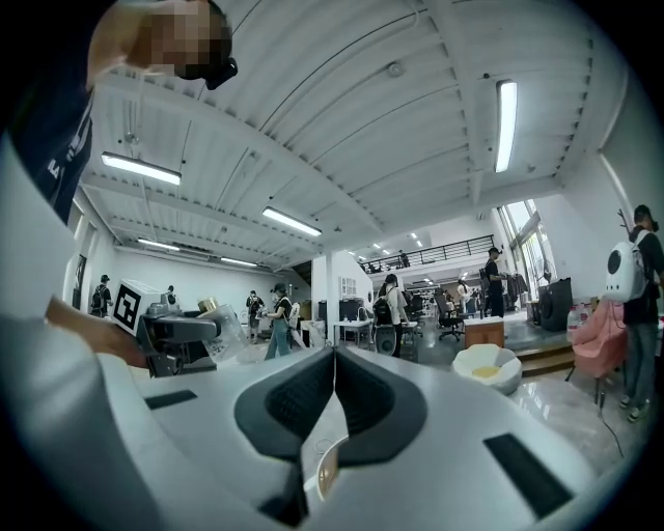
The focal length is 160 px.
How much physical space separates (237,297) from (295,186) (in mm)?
4447

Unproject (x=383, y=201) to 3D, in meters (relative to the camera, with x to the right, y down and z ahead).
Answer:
(0.856, -1.167, 2.552)

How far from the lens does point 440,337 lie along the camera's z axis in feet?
9.380

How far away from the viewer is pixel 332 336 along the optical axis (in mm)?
3708

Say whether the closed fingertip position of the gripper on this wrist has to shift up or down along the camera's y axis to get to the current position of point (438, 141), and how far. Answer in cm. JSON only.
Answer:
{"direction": "up", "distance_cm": 156.9}

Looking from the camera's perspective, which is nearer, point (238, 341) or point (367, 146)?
point (238, 341)

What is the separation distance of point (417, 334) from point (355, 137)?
4.070 m

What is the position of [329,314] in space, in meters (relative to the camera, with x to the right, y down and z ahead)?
(-0.129, 1.192, 3.909)

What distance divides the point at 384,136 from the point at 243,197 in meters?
2.299

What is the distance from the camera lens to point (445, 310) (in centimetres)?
290.3

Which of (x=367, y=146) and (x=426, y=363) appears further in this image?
(x=426, y=363)

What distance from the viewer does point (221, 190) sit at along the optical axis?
204.4cm

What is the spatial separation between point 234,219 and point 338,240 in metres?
2.520

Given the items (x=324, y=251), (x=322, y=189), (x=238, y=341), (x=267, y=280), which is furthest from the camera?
(x=267, y=280)

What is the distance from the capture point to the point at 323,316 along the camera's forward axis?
4316 mm

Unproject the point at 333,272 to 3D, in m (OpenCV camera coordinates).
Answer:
(-0.023, 0.106, 4.124)

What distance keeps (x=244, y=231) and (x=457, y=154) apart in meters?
4.318

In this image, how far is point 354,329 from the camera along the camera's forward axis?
3.487 m

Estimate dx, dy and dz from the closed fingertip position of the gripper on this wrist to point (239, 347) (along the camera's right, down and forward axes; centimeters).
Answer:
(-13.3, 6.4, 8.8)

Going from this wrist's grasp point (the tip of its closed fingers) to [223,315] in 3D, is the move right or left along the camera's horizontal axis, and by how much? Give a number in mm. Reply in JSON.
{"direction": "left", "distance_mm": 151}

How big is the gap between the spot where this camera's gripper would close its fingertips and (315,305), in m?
4.609

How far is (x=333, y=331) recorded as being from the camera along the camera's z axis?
12.158 ft

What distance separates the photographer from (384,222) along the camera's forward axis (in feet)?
10.853

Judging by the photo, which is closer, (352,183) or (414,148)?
(414,148)

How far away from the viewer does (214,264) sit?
446.4 centimetres

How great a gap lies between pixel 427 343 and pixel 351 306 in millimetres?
1922

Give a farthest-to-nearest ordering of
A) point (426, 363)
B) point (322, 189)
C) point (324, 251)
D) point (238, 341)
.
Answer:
point (324, 251)
point (426, 363)
point (322, 189)
point (238, 341)
